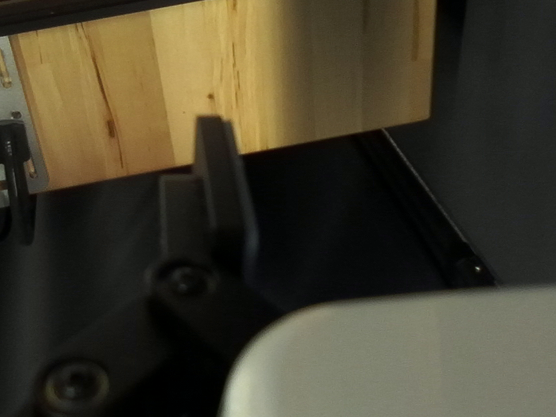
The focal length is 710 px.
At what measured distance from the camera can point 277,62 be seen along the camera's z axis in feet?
1.597

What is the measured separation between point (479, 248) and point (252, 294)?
2.038 feet

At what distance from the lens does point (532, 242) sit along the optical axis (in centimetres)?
61.1

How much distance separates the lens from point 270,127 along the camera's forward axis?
1.696ft

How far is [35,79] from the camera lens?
45.0 cm

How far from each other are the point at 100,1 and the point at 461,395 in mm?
401

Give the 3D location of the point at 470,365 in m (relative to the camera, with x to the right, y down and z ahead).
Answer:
(0.019, 0.015, 0.077)

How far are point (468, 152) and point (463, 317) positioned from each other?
1.987 ft

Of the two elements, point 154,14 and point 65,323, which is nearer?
point 154,14

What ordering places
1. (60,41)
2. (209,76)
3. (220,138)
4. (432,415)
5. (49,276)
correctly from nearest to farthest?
(432,415) → (220,138) → (60,41) → (209,76) → (49,276)

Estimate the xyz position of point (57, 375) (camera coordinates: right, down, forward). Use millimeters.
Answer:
(-30, 23, 94)

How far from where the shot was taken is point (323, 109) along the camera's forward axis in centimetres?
52.0

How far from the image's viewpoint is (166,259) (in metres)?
0.108

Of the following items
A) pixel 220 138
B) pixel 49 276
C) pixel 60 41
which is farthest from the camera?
pixel 49 276

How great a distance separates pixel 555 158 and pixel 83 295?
0.418 meters

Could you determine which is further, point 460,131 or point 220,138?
point 460,131

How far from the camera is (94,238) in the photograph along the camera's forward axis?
0.715m

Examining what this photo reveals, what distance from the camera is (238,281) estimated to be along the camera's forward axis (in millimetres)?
106

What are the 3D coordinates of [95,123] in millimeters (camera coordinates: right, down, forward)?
(-127, -59, 479)

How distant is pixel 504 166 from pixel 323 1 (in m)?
0.234

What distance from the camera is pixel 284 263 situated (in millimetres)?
740

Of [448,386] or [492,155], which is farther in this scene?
[492,155]

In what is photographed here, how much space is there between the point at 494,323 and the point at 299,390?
0.023 m
